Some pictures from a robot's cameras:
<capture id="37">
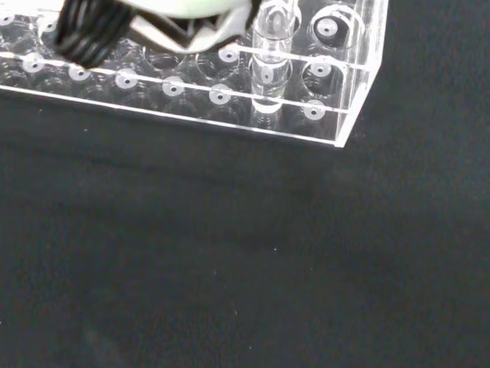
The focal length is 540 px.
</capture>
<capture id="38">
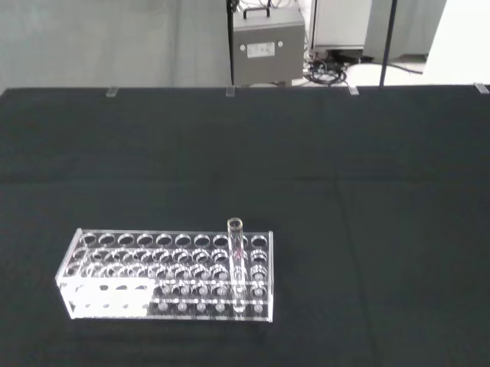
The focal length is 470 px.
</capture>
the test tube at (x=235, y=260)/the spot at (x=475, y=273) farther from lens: spot at (x=475, y=273)
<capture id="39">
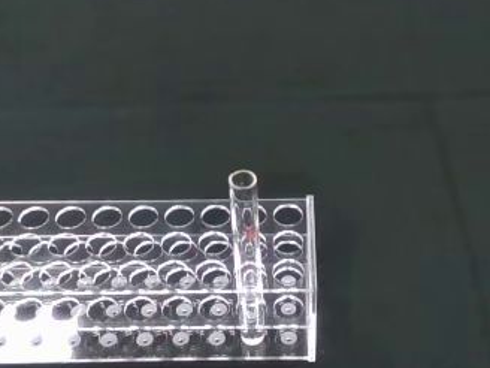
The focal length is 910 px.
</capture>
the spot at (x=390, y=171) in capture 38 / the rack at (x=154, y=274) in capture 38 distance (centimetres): 45.0
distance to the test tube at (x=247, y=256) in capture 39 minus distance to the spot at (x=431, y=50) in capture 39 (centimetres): -29.8
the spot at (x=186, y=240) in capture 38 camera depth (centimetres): 62.3
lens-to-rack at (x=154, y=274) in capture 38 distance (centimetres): 58.8
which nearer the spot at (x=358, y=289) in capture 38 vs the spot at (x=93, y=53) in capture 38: spot at (x=358, y=289) in capture 38
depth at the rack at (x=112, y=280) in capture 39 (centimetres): 61.3
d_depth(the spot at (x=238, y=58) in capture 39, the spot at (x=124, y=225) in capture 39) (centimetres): 22.1
